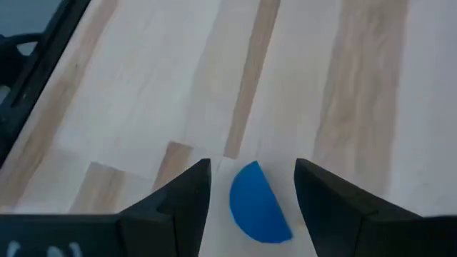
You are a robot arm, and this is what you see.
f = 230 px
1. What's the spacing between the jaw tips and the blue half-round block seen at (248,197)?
About 1.9 centimetres.
